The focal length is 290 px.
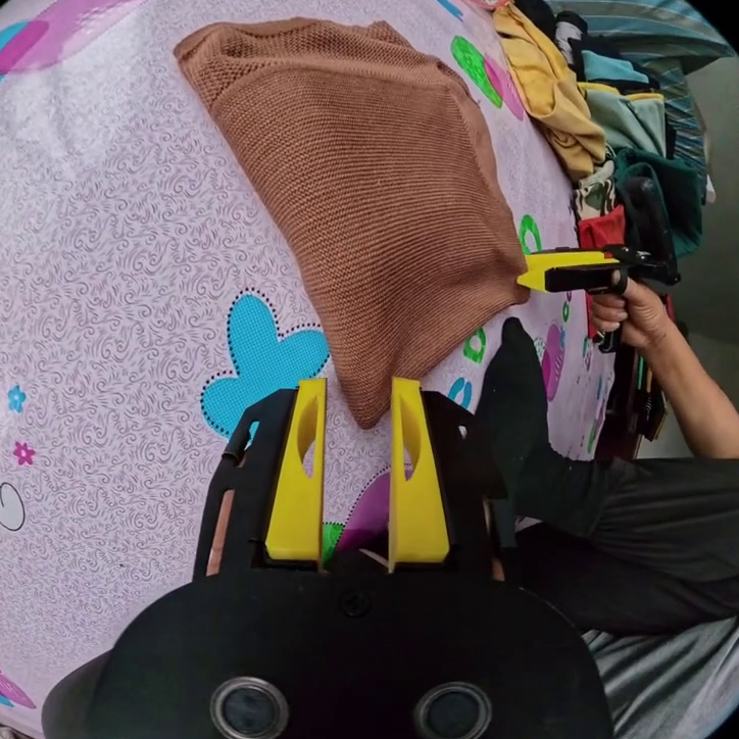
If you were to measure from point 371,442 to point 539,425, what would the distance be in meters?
0.178

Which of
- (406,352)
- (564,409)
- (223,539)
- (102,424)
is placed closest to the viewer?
(223,539)

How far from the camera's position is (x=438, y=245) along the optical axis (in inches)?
7.09

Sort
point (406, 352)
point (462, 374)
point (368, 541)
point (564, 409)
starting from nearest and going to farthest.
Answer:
point (406, 352) < point (368, 541) < point (462, 374) < point (564, 409)

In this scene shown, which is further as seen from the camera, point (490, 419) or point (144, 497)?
point (490, 419)

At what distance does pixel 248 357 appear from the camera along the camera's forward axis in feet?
0.507

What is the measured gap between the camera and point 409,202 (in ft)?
0.517

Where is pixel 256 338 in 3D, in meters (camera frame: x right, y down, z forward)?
(-0.064, -0.018, 0.156)

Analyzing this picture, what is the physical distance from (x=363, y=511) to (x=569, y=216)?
0.654 meters

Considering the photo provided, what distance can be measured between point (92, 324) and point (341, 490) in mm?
195

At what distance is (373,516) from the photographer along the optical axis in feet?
0.752

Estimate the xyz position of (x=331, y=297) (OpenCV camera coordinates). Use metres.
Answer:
(-0.019, -0.037, 0.145)

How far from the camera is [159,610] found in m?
0.035

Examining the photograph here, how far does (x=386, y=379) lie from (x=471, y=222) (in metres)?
0.139

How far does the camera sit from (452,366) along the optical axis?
26.1 centimetres

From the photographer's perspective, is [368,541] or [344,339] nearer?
[344,339]

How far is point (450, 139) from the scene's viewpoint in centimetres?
18.0

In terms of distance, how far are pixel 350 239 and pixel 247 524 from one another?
12.9cm

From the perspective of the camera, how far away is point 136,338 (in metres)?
0.116

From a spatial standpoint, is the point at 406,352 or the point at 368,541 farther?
the point at 368,541

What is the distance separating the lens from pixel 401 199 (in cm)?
15.3

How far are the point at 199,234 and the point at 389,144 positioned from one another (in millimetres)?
121

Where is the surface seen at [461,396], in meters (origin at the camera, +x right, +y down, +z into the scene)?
(0.092, 0.026, 0.279)
